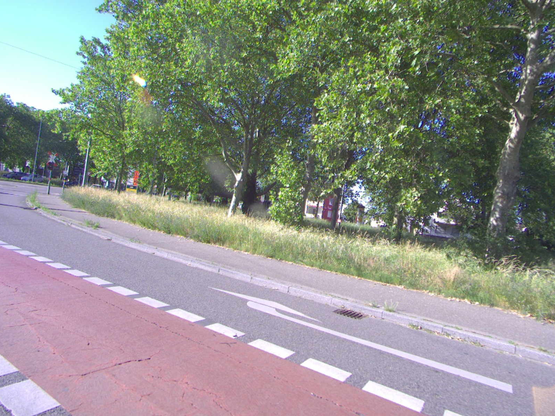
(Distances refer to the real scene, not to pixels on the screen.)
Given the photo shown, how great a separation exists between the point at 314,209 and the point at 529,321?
233 feet

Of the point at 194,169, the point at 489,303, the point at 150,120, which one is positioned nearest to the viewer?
the point at 489,303

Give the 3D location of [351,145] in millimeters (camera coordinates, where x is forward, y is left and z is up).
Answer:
(9714, -2111, 1731)

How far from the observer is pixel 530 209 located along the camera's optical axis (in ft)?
120

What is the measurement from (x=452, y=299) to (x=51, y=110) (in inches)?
1345

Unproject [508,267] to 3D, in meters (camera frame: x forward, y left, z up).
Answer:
(9.21, -6.50, -1.62)

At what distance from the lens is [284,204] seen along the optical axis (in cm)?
1748

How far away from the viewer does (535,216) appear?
39.9 meters

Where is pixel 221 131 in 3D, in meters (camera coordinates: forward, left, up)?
(25.72, 4.11, 5.40)

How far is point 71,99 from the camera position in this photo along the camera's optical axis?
3021cm

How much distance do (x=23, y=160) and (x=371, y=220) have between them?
8458 centimetres

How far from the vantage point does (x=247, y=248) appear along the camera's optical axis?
36.4 ft

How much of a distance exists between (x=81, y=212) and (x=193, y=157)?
45.5 ft

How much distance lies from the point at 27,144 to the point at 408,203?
304 feet

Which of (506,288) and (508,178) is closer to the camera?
(506,288)

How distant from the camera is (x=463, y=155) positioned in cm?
910

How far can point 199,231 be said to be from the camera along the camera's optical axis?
42.8ft

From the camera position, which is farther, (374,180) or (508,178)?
(508,178)

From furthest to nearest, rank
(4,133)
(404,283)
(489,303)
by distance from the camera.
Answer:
1. (4,133)
2. (404,283)
3. (489,303)

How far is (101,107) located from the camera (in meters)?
31.0

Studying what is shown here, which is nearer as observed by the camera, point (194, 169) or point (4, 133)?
point (194, 169)

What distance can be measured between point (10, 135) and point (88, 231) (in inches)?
3243

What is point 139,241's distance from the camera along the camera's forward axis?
1097cm
